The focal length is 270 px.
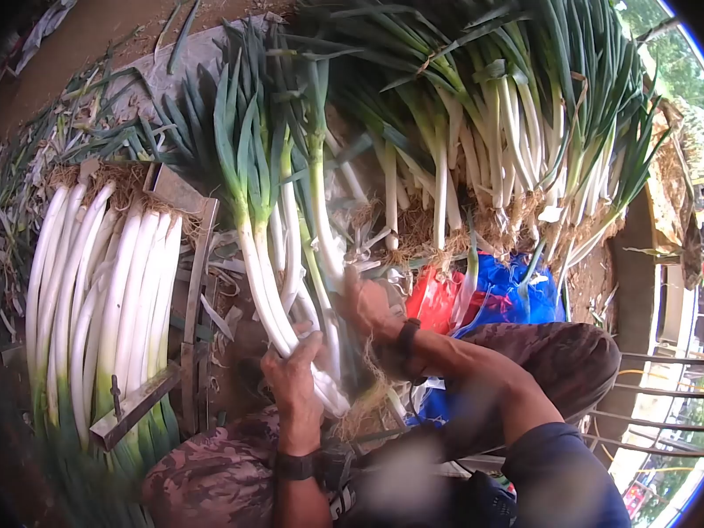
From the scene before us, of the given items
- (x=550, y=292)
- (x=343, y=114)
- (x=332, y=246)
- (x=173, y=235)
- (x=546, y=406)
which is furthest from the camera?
(x=550, y=292)

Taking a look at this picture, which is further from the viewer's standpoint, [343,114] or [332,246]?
[343,114]

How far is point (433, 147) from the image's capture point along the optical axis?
1.841 ft

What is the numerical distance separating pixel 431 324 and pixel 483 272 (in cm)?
20.1

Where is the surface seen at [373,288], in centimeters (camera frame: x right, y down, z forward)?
(3.7, 4.1, 45.4)

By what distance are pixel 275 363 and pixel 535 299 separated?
2.452ft

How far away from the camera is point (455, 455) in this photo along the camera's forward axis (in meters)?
0.325

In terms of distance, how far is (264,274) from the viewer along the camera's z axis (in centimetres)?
37.2

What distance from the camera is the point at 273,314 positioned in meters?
0.342

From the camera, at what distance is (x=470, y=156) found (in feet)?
1.766

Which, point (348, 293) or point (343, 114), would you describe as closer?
point (348, 293)

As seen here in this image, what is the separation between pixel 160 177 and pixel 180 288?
15.86 inches

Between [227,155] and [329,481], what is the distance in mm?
598

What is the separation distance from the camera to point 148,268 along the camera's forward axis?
1.054ft

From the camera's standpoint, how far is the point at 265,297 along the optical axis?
1.147ft

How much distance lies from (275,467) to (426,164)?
65.7 centimetres

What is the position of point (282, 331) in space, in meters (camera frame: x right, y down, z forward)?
(-0.090, 0.087, 0.336)

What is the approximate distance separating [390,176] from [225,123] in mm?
427

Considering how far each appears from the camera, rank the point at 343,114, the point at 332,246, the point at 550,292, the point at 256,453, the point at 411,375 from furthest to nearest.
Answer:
the point at 550,292, the point at 343,114, the point at 411,375, the point at 332,246, the point at 256,453

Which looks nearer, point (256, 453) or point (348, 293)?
point (256, 453)

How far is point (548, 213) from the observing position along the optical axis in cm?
52.0

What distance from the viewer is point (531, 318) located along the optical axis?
623 millimetres

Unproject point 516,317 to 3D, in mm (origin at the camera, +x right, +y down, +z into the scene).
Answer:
(455, 146, 639)
